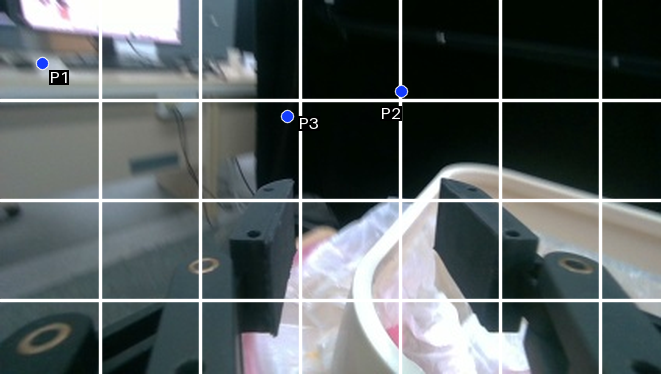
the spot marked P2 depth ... 1.25 m
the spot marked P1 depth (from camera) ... 1.23 m
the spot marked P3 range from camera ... 1.44 m
